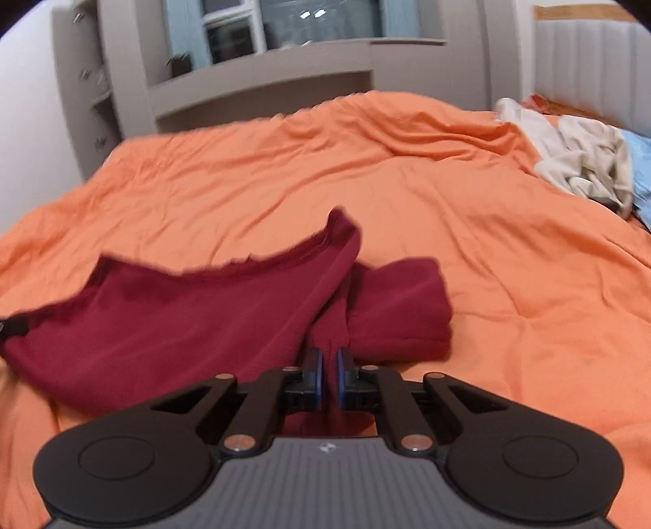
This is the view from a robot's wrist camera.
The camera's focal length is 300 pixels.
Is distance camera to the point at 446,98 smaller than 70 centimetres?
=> No
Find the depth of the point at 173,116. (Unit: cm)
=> I'd say 160.6 centimetres.
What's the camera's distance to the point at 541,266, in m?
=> Approximately 0.320 metres.
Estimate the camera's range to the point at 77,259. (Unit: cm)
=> 50.0 centimetres or so.
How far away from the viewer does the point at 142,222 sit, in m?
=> 0.620 metres from the camera.
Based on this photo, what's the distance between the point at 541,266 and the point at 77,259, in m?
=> Estimated: 0.856 metres.
